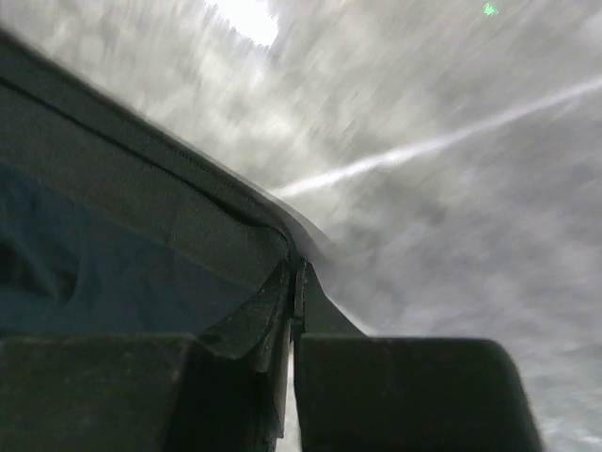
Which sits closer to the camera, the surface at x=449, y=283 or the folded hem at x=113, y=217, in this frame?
the surface at x=449, y=283

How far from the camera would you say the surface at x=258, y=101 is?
11.4 cm

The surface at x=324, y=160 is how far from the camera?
12.0 cm

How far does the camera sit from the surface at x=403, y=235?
12.9 cm

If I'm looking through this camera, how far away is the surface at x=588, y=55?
8.7 cm

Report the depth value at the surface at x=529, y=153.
10.3 cm

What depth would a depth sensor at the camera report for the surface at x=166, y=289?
17.4 cm

